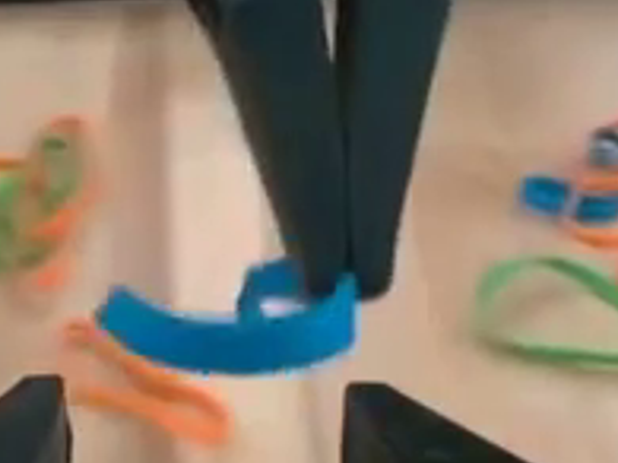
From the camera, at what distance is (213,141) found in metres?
0.45

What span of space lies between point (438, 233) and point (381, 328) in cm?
5.5

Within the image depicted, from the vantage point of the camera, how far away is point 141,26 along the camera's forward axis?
505 millimetres

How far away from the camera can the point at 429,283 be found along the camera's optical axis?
1.295ft

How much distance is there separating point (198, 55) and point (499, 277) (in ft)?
0.60

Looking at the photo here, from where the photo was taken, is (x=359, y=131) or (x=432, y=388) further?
(x=432, y=388)

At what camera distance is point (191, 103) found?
0.46 m

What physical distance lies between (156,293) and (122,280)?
0.01 m

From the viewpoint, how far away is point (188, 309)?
37.6 cm

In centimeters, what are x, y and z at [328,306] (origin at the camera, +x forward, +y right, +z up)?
(12.5, 0.2, -0.9)

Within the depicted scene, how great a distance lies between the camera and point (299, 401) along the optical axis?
0.35 meters

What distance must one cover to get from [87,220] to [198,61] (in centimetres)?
11.6

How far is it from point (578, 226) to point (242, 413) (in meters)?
0.16

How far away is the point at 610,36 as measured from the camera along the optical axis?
20.42 inches

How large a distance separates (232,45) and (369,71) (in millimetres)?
17

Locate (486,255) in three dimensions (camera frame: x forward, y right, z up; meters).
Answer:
(0.408, 0.064, -0.009)

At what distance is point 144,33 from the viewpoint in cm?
50.1

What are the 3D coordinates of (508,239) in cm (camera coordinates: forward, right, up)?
(41.5, 7.3, -0.3)

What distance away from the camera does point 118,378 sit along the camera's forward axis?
1.149ft
